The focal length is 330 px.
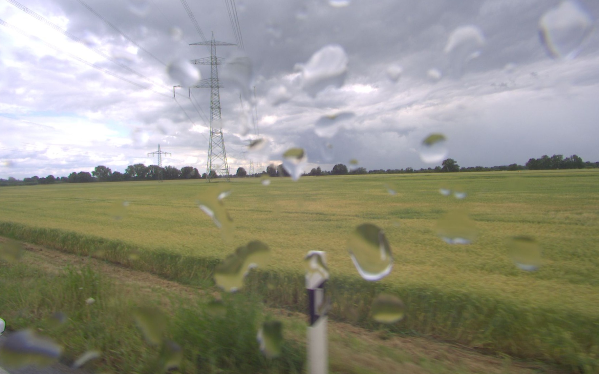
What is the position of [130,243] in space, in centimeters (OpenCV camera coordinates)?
(-528, 170, 1033)

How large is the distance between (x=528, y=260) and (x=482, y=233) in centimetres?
394

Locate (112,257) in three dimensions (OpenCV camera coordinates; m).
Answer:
(-6.03, 2.18, 10.69)

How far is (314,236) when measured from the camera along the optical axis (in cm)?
1216

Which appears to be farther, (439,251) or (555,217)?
(555,217)

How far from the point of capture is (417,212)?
20.3 meters

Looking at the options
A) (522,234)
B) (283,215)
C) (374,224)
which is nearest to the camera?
(522,234)

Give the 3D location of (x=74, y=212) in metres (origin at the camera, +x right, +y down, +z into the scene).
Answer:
(-16.23, 1.75, 23.97)

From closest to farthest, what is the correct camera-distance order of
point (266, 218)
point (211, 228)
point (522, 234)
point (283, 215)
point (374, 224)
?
point (522, 234), point (211, 228), point (374, 224), point (266, 218), point (283, 215)

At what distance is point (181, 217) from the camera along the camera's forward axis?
19.6 metres

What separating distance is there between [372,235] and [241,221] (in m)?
7.29

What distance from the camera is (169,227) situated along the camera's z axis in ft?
49.7

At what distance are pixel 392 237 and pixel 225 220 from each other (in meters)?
9.47

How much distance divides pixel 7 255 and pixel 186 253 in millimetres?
4642

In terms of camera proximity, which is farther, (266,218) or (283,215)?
(283,215)

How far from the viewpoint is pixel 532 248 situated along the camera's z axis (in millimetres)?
9624

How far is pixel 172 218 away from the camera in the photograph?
61.1 ft

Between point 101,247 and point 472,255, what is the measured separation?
11416 millimetres

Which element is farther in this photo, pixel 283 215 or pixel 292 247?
pixel 283 215

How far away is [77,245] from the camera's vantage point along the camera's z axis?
1226 cm

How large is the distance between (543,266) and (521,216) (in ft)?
35.7

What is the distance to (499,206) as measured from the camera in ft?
74.9

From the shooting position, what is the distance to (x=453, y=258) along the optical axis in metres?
8.62
